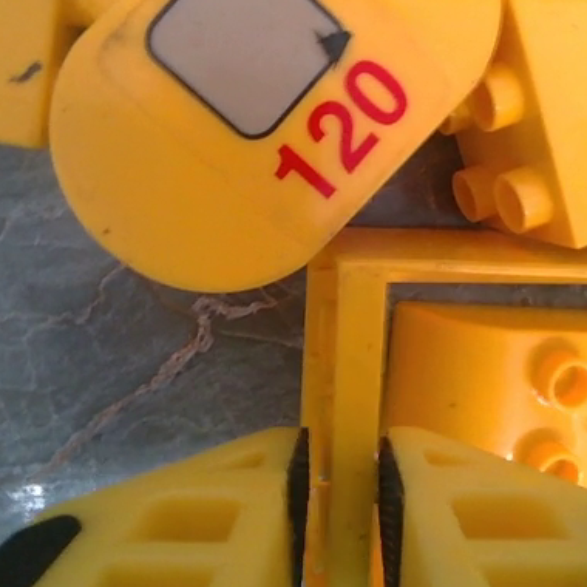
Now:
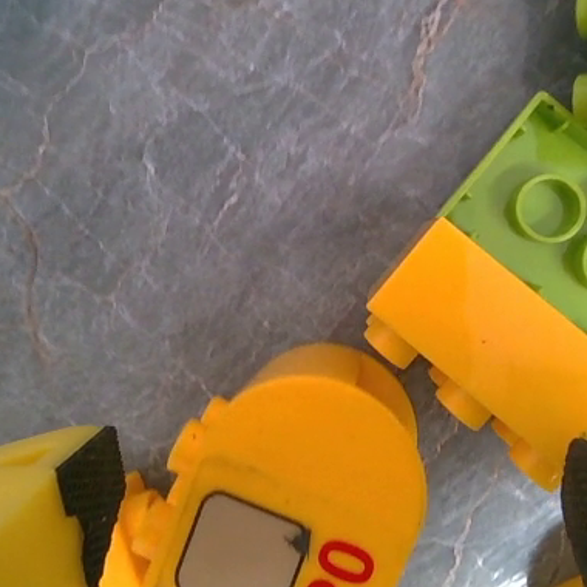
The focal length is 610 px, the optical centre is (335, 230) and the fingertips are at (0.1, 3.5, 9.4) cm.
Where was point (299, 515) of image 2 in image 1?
[342, 12]
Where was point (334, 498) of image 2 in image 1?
[390, 6]
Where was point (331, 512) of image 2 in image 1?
[381, 22]
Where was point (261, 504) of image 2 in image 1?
out of view
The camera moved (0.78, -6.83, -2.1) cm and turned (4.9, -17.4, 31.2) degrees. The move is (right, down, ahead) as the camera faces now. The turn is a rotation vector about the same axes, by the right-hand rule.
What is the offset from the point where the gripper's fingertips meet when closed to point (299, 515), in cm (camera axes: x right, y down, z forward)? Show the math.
In image 1: (342, 12)
Lens distortion: small
With the camera's turn undone = (342, 12) rotated by (-4.9, 17.4, -31.2) degrees = (419, 42)
Shift in y = 42 − 515 = -473 px
Pixels from centre = 42 − 230 = -188 px
Depth = (focal length × move down − pixels from centre × move ahead) ÷ shift = (610 × (-6.83) − (-188) × (-2.1)) ÷ (-473) = (-4166.3 − 394.8) ÷ (-473) = -4561.1 ÷ (-473) = 9.6 cm
Right of the camera = (x − centre x) × depth ÷ focal length = (299 − 335) × 9.6 ÷ 610 = -0.6 cm
Down from the camera = (y − centre y) × depth ÷ focal length = (515 − 230) × 9.6 ÷ 610 = 4.5 cm
From the fingertips = (right, down, depth) − fingertips = (-0.6, 4.5, 9.6) − (0.1, 3.5, 9.4) = (-0.7, 1.0, 0.2) cm
Between the fingers? maybe
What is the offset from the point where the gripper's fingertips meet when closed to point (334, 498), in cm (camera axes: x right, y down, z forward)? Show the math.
In image 1: (390, 6)
Lens distortion: small
With the camera's turn undone = (390, 6) rotated by (-4.9, 17.4, -31.2) degrees = (457, 7)
Shift in y = 7 − 498 = -491 px
Pixels from centre = 7 − 230 = -223 px
Depth = (focal length × move down − pixels from centre × move ahead) ÷ shift = (610 × (-6.83) − (-223) × (-2.1)) ÷ (-491) = (-4166.3 − 468.3) ÷ (-491) = -4634.6 ÷ (-491) = 9.4 cm
Right of the camera = (x − centre x) × depth ÷ focal length = (334 − 335) × 9.4 ÷ 610 = 0.0 cm
Down from the camera = (y − centre y) × depth ÷ focal length = (498 − 230) × 9.4 ÷ 610 = 4.1 cm
From the fingertips = (right, down, depth) − fingertips = (0.0, 4.1, 9.4) − (0.1, 3.5, 9.4) = (-0.1, 0.6, 0.0) cm
Between the fingers? yes
